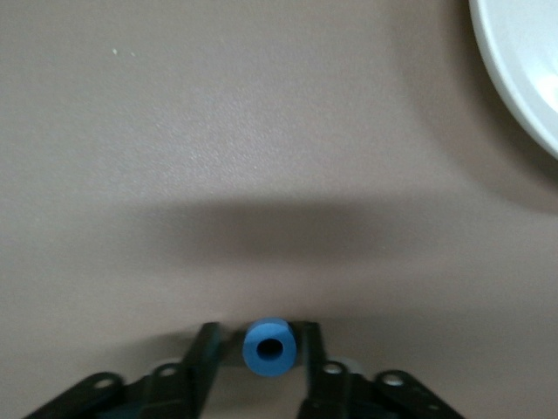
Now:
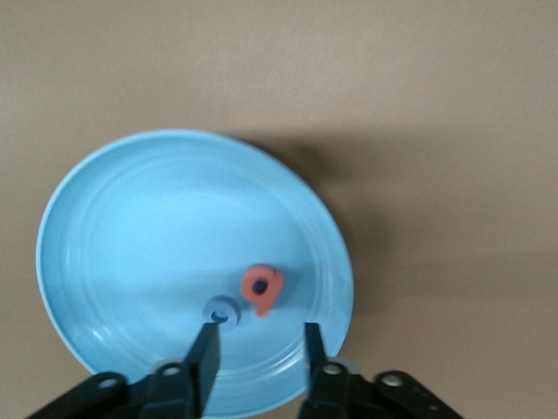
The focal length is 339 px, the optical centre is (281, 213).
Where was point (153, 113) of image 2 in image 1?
out of view
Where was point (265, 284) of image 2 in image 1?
out of view
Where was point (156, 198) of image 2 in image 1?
out of view
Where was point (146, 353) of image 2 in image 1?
out of view
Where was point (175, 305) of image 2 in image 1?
out of view
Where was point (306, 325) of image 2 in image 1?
on the gripper
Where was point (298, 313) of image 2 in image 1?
out of view
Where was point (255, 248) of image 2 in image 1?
out of view
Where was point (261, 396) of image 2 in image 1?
out of view
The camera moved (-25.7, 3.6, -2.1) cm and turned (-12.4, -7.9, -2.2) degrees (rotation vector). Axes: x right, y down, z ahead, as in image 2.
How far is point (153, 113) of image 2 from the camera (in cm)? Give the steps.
Match in image 1: out of view, so can't triangulate
Estimated depth ≈ 20.2 cm
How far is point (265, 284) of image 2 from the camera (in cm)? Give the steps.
Match in image 1: out of view, so can't triangulate
Estimated depth ≈ 22.2 cm
